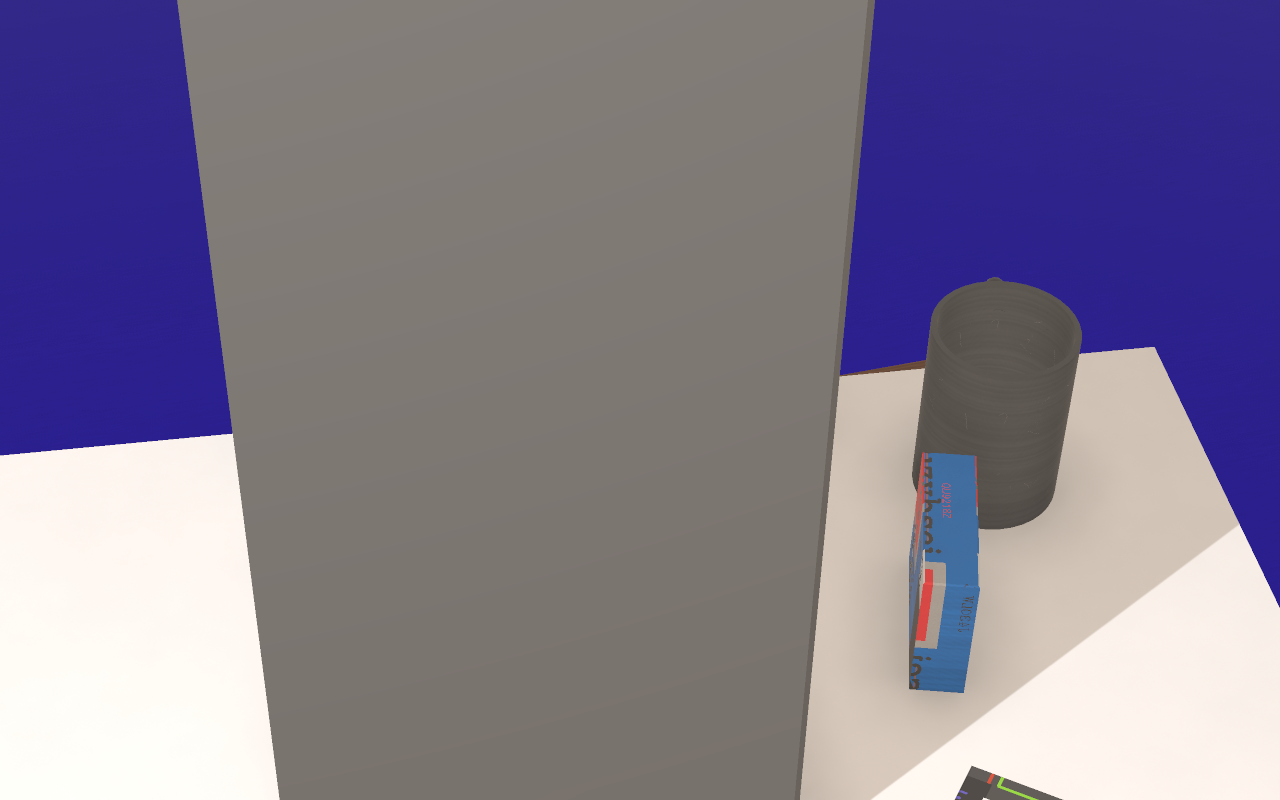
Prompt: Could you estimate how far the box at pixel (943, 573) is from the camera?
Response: Looks like 1.124 metres.

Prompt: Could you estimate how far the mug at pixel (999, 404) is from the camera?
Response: Looks like 1.193 metres.

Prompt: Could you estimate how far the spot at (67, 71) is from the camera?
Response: Looks like 3.069 metres.

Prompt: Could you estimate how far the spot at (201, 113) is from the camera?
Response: Looks like 0.783 metres.

